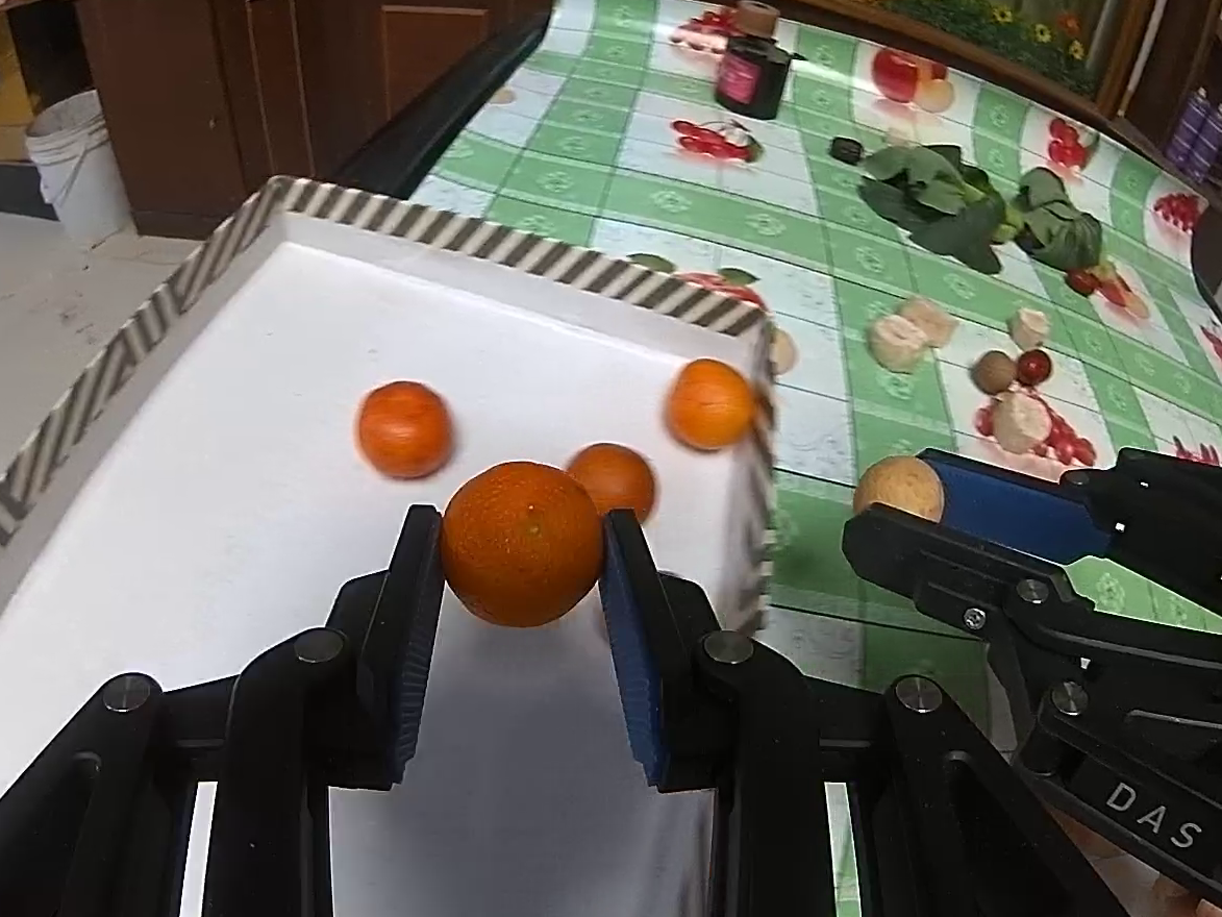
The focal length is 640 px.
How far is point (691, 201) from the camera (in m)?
0.361
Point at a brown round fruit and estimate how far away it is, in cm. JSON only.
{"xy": [523, 529], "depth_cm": 10.6}
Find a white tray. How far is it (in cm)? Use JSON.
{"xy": [517, 896], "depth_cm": 12.7}
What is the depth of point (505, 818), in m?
0.143
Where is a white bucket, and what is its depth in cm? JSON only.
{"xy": [71, 153], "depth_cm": 132.1}
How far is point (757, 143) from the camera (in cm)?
42.9
